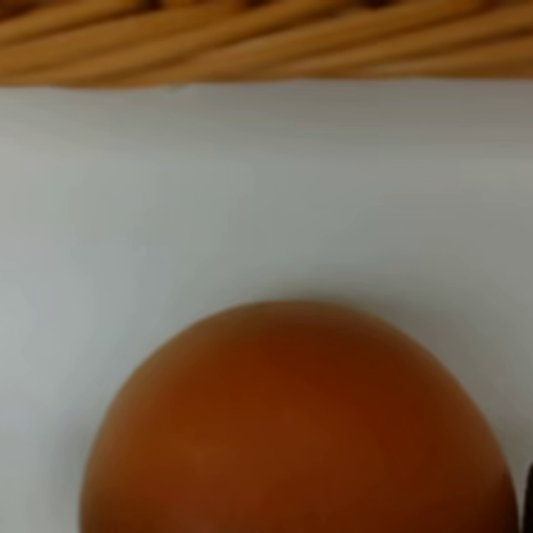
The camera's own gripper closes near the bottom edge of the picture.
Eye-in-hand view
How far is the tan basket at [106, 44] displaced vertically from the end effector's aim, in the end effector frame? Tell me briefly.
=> About 0.067 m up.
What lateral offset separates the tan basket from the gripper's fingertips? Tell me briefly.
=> From here, 0.019 m left.
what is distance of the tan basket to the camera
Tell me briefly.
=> 0.106 m, roughly.
